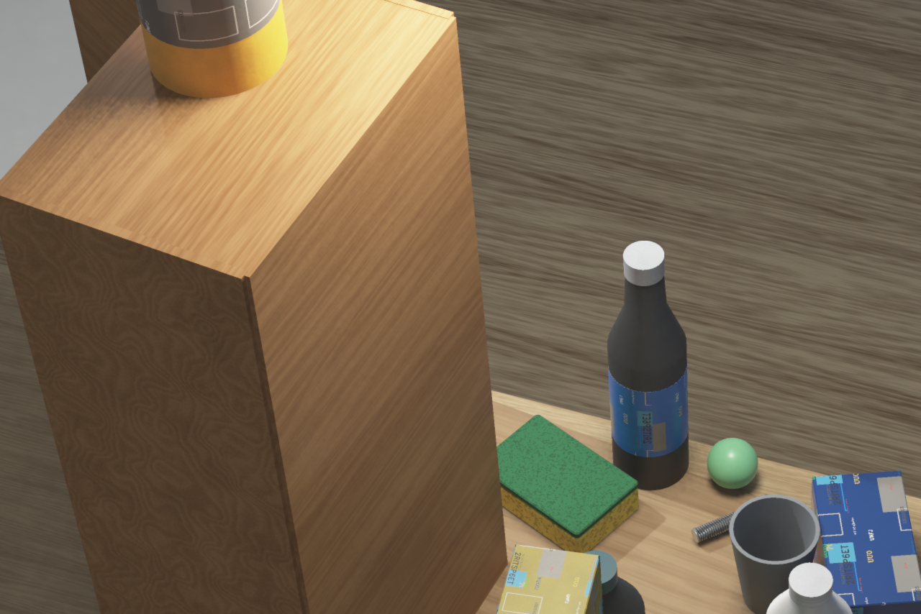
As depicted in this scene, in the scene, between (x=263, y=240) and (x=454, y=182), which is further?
(x=454, y=182)

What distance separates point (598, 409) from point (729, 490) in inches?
50.28

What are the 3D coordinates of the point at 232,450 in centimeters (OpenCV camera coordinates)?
(-14.1, 8.9, 174.7)

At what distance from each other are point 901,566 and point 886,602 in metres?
0.035

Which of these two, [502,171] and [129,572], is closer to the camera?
[129,572]

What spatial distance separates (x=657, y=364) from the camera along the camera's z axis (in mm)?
2098

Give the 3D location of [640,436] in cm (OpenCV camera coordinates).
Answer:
(13.8, 10.0, 215.5)

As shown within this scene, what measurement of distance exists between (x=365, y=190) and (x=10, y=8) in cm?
173.6

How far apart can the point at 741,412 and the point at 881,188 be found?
437 millimetres

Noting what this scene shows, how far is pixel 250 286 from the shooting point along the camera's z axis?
5.327ft

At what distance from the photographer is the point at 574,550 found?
2.150 m

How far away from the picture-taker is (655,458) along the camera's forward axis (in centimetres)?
217.2

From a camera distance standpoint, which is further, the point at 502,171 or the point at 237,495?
the point at 502,171

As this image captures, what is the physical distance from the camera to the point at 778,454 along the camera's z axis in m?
3.398

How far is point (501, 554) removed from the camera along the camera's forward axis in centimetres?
214.0

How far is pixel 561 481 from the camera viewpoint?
2.171 m

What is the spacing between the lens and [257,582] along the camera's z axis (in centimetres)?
184.2

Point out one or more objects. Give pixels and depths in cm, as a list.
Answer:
- sponge [563,486]: 216.7 cm
- cup [770,546]: 211.6 cm
